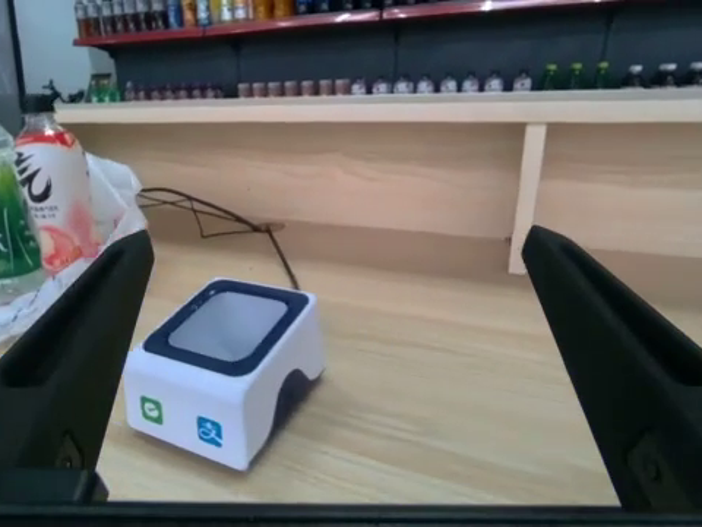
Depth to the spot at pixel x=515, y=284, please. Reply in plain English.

Along the camera's viewing axis, the spot at pixel x=515, y=284 is 51.6 centimetres out.

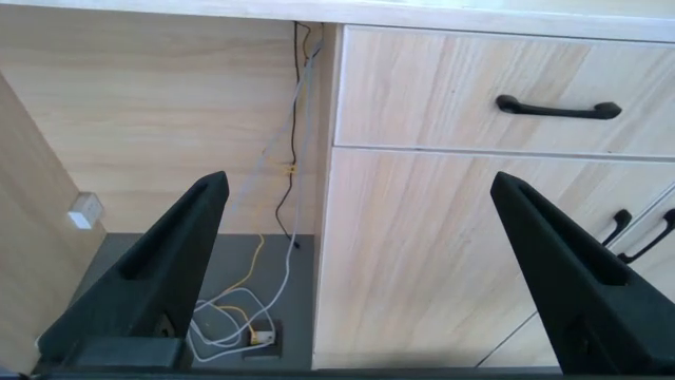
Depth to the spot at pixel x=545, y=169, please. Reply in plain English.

Along the camera's viewing axis, the spot at pixel x=545, y=169 is 39.1 centimetres out.

